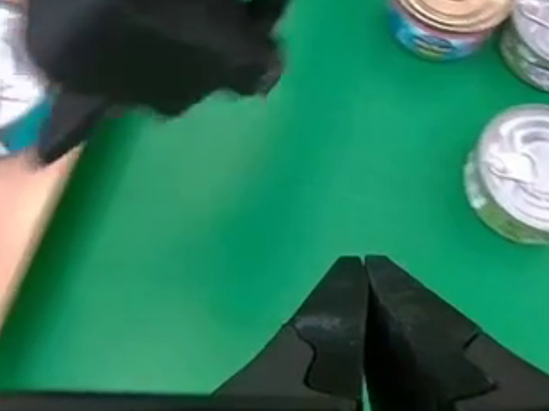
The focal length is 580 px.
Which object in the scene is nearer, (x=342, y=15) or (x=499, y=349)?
(x=499, y=349)

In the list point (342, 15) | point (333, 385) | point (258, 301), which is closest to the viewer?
point (333, 385)

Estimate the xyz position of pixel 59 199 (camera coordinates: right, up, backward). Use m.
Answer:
(-0.132, 0.004, -0.362)

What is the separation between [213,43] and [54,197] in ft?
0.682

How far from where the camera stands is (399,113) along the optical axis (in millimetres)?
392

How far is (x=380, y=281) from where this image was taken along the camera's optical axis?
0.097m

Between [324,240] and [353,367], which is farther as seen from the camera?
[324,240]

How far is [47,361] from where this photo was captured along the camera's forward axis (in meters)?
0.329

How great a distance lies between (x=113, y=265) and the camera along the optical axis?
0.349m

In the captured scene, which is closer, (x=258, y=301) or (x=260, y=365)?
(x=260, y=365)

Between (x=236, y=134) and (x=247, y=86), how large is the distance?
0.227 m

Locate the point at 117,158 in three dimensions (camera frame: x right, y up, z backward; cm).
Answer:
(-10.0, 3.0, -37.3)

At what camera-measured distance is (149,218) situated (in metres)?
0.359

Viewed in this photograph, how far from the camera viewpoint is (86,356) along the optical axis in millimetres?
331

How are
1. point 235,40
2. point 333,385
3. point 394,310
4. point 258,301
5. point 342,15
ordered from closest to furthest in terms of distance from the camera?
point 333,385 < point 394,310 < point 235,40 < point 258,301 < point 342,15

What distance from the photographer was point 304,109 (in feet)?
1.281

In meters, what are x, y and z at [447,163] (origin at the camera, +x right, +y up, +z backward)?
(0.115, 0.028, -0.379)

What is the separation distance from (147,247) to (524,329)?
0.760 ft

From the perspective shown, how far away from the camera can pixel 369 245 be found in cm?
35.8

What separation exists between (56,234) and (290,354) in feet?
1.033

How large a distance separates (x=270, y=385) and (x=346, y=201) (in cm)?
31.0

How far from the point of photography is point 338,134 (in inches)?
15.14

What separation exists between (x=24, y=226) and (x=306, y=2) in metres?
0.250
